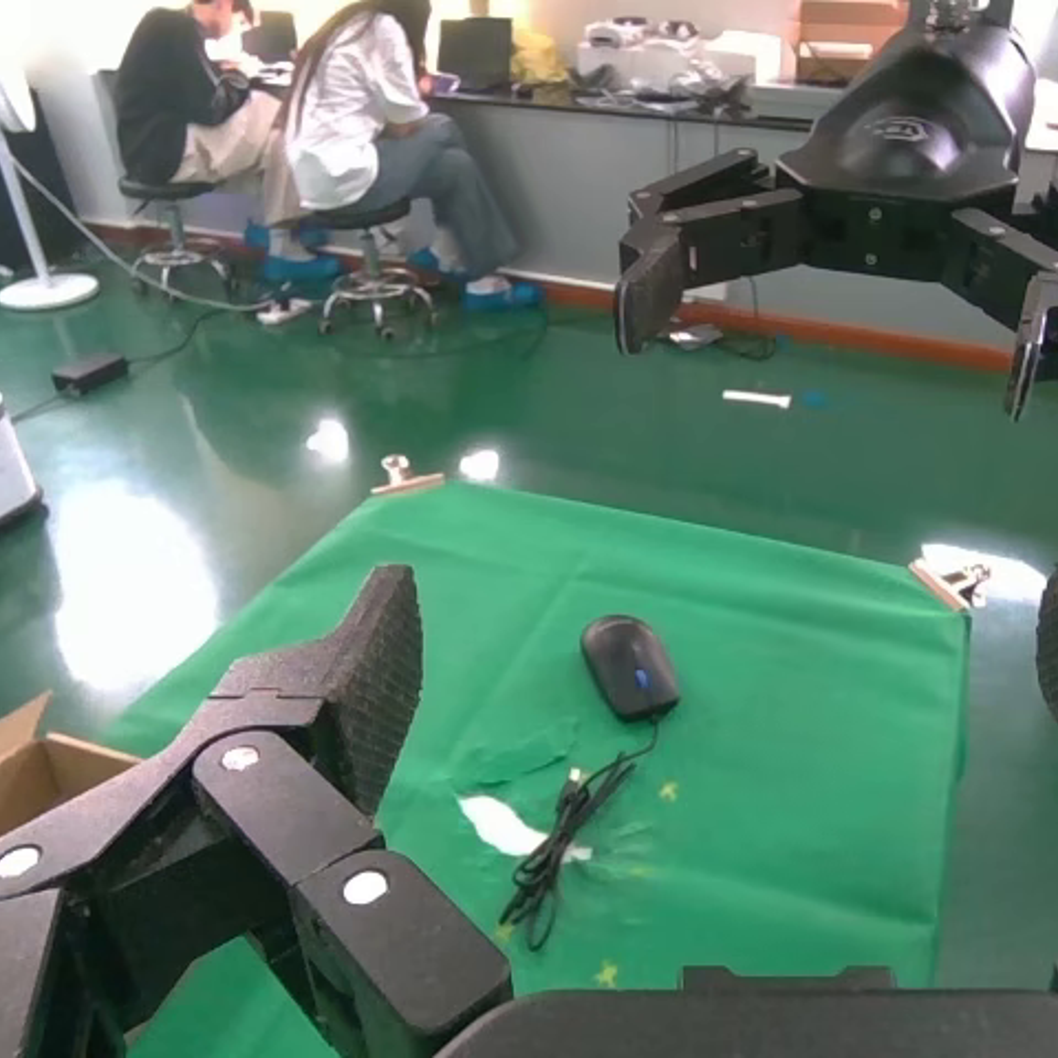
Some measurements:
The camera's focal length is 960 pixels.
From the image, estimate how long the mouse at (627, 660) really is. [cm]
about 9 cm
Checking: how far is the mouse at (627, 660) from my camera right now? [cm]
about 72 cm
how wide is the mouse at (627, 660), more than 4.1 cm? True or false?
true
